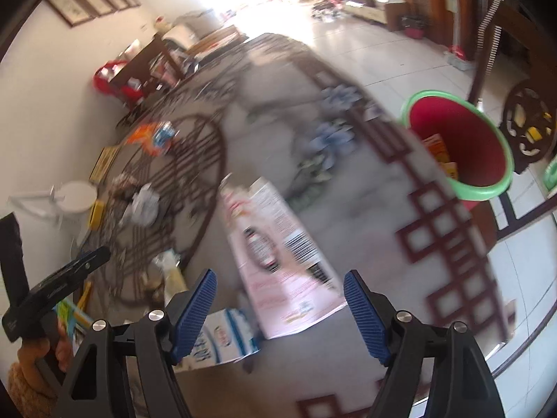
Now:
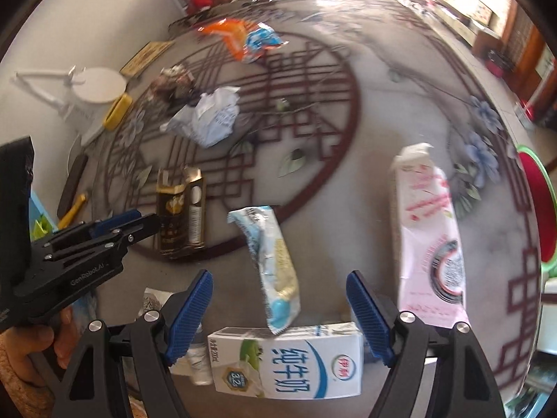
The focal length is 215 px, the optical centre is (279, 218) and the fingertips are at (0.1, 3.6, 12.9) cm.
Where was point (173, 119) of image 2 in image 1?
[124, 215]
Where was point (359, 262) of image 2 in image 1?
[230, 270]
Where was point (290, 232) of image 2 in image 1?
[195, 263]
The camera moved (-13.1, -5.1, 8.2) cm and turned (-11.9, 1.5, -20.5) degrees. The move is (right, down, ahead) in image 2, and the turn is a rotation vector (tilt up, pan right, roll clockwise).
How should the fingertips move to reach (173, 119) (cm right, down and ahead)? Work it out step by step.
Same point in image 1: (124, 215)
Lens distortion: too large to triangulate
Estimated depth ≈ 19.8 cm
Right of the camera ≈ -11.7 cm
Down from the camera ≈ -10.9 cm
From the fingertips = (right, down, depth) - fingertips = (-11.7, -10.9, 19.8) - (0.1, 3.6, 12.9) = (-11.8, -14.5, 6.9) cm
Would closing now pinch that exact spot? no
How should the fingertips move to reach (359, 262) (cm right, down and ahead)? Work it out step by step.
Same point in image 1: (230, 270)
Lens distortion: small
With the camera's turn undone = (230, 270) rotated by (11.9, -1.5, 20.5) degrees = (218, 204)
Parallax in x = 218 - 359 = -141 px
Pixels from centre = 218 - 279 = -61 px
Depth = (focal length × move right - pixels from centre × move ahead) / parallax = (215 × (-13.1) - (-61) × 8.2) / (-141) = (-2816.5 - (-500.2)) / (-141) = -2316.3 / (-141) = 16.4 cm
Right of the camera ≈ 6.5 cm
Down from the camera ≈ 3.6 cm
From the fingertips = (right, down, depth) - fingertips = (6.5, 3.6, 16.4) - (0.1, 3.6, 12.9) = (6.4, 0.0, 3.5) cm
Would closing now pinch that exact spot? no
